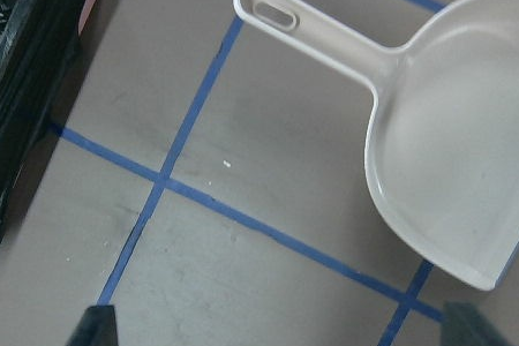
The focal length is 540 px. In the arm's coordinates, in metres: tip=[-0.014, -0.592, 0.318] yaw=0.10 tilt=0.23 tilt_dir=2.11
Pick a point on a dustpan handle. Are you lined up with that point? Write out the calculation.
Dustpan handle: at (262, 5)
Going straight down, the gripper lands at: (297, 220)
Gap right in the image: about -0.026 m
Gap up in the image: about 0.179 m
Image right, in the arm's axes = (cos(yaw), sin(yaw)) = (cos(0.10), sin(0.10)) = (0.995, 0.100)
Image up, in the arm's axes = (-sin(yaw), cos(yaw)) = (-0.100, 0.995)
Move = gap right * image right + gap up * image up = -0.026 * (0.995, 0.100) + 0.179 * (-0.100, 0.995) = (-0.044, 0.176) m
Target = tip + move = (-0.014, -0.592) + (-0.044, 0.176) = (-0.058, -0.416) m
Length of the move = sqrt((-0.044)^2 + 0.176^2) = 0.181 m
Lined up (within 0.02 m)? 0.181 >= 0.02, so no
